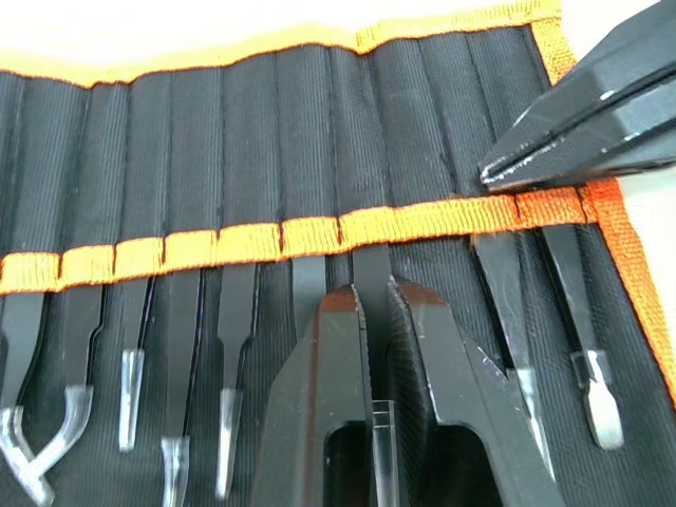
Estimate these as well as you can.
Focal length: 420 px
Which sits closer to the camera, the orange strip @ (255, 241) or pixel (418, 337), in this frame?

Pixel (418, 337).

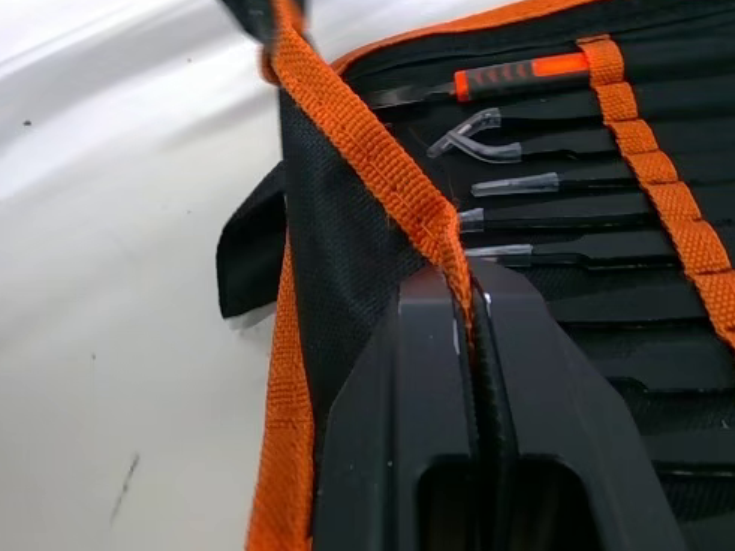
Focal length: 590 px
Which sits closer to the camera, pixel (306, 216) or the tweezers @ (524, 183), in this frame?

Pixel (306, 216).

